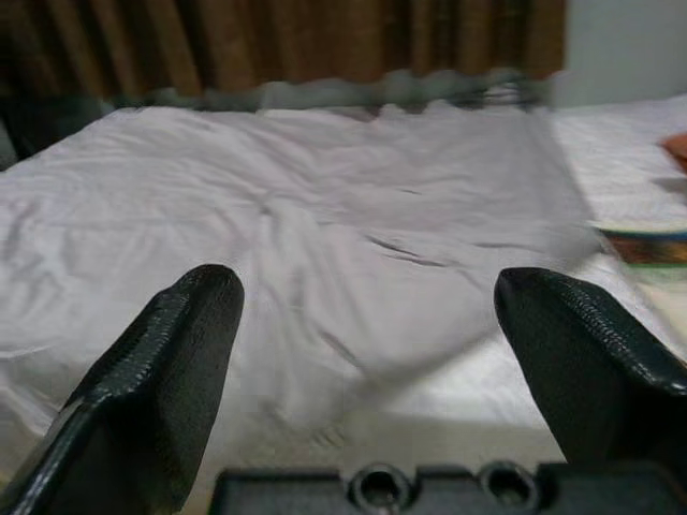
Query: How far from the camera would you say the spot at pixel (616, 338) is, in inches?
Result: Depth: 2.6 inches.
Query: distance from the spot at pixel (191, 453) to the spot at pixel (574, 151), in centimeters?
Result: Just about 96.6 centimeters.
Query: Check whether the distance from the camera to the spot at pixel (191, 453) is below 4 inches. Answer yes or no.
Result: Yes
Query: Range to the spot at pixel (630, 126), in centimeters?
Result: Around 94.3 centimeters.
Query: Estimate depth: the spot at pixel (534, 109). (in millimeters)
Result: It's 1059 millimeters away.
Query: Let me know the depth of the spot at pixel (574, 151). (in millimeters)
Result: Maybe 870 millimeters.
